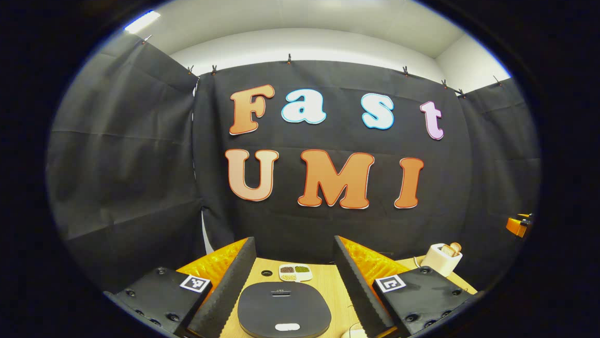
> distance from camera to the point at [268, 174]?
Roughly 84.2 cm.
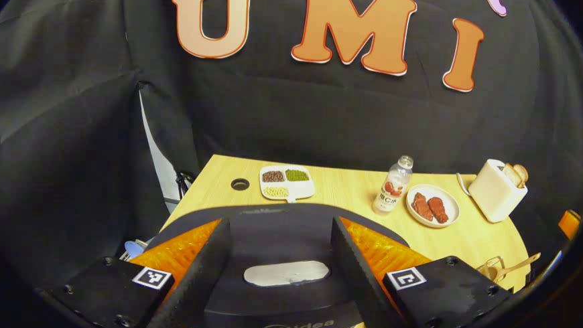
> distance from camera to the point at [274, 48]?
Roughly 54.1 cm.
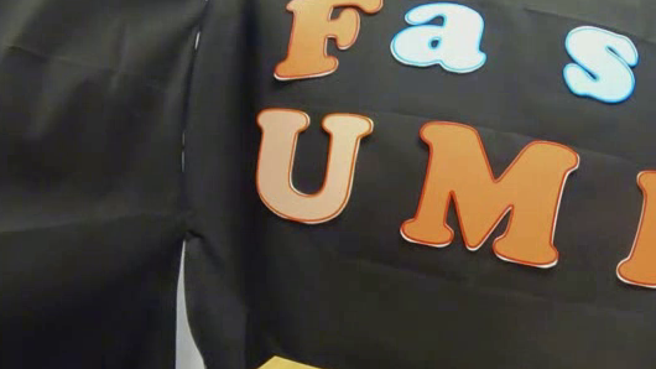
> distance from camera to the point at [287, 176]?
Roughly 101.9 cm.
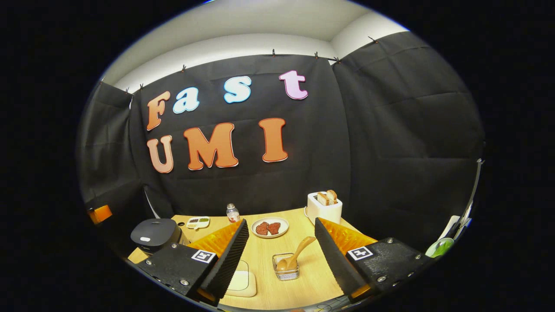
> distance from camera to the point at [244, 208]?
Roughly 91.3 cm.
